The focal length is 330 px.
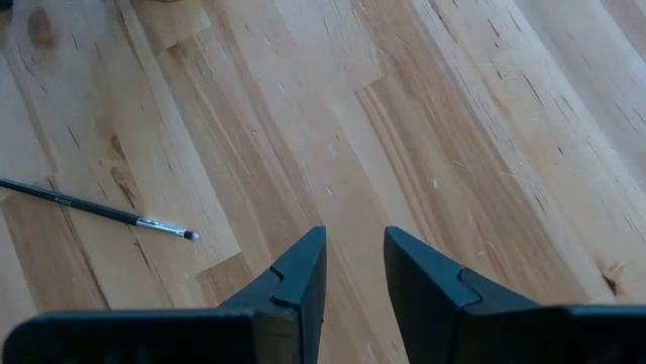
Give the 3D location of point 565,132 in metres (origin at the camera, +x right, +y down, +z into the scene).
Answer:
(0.140, -0.029, 0.193)

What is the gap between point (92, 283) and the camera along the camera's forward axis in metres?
0.202

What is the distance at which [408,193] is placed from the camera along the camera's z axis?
19.5cm

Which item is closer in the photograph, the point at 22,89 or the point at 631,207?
the point at 631,207

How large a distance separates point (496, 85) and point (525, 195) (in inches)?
2.70

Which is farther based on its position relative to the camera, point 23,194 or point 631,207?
point 23,194

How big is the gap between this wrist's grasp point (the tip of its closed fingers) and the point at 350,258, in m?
0.087

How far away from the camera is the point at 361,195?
19.7 centimetres

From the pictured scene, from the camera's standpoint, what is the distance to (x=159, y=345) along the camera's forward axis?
1.40 inches

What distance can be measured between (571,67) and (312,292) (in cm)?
21.9

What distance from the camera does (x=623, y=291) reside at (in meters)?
0.180

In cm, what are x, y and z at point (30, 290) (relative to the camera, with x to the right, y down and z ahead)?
(-18.7, 6.8, 20.4)

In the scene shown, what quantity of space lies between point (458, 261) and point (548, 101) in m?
0.110

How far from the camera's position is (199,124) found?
0.690 feet

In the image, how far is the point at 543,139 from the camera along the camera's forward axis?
19.4cm

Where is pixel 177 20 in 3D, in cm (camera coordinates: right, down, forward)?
(-10.3, -11.0, 22.1)

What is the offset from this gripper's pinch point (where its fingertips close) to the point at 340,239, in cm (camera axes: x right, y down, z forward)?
(-0.4, 1.5, 8.5)

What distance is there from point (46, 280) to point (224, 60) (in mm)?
179

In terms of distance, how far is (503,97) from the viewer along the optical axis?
19.9 centimetres

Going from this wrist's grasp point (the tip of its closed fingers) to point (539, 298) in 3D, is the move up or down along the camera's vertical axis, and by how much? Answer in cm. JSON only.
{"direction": "down", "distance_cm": 4.6}

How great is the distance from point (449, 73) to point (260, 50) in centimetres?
12.1

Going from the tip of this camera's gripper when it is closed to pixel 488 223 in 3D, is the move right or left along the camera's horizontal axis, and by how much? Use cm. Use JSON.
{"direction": "right", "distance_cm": 8.1}

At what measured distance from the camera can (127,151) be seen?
21.2cm

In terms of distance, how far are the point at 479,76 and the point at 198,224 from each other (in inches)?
7.71

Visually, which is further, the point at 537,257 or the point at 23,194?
the point at 23,194
